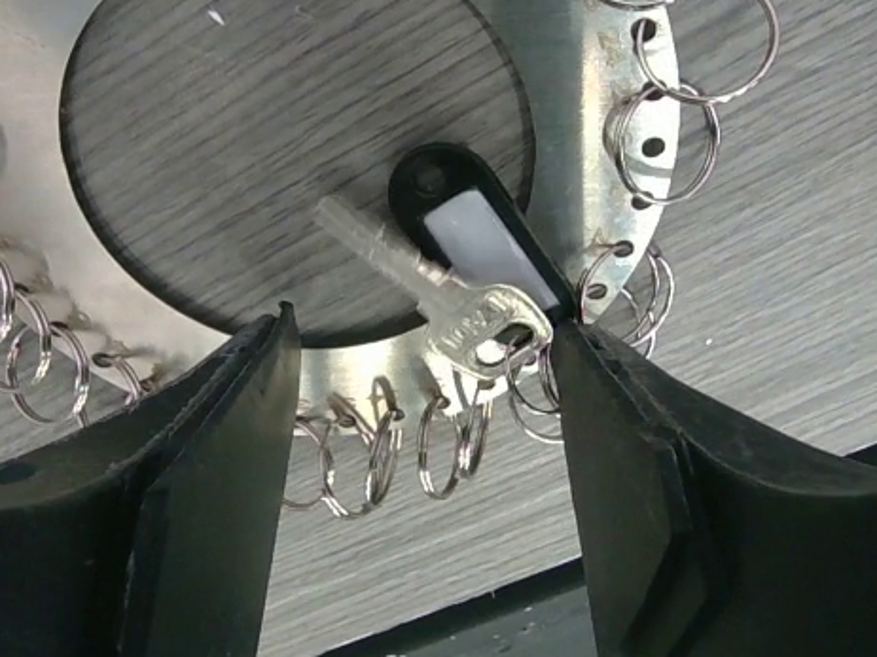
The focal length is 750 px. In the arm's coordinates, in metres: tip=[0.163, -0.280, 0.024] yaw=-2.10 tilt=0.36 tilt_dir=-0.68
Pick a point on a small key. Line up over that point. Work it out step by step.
Small key: at (487, 328)
Where the gripper would land: (431, 330)
Gap right in the image ≈ 0.012 m
Gap up in the image ≈ 0.002 m
Image right, in the arm's axes = (cos(yaw), sin(yaw)) = (cos(-2.10), sin(-2.10)) = (-0.505, -0.863)
Image up, in the arm's axes = (-sin(yaw), cos(yaw)) = (0.863, -0.505)
Move = gap right × image right + gap up × image up = 0.012 × (-0.505, -0.863) + 0.002 × (0.863, -0.505) = (-0.004, -0.011) m
Target = tip + move = (0.163, -0.280) + (-0.004, -0.011) = (0.159, -0.291) m
Length of the move = √((-0.004)² + (-0.011)²) = 0.012 m
Lined up before moving (within 0.02 m)? 0.012 < 0.02, so yes
